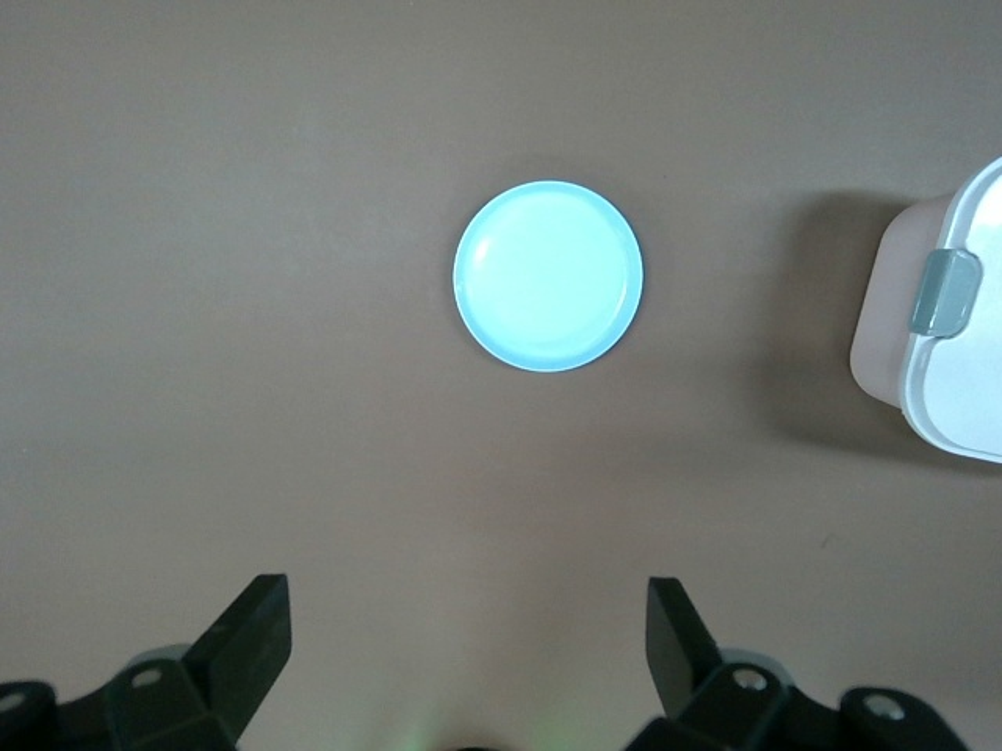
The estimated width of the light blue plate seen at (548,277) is 7.3 inches.
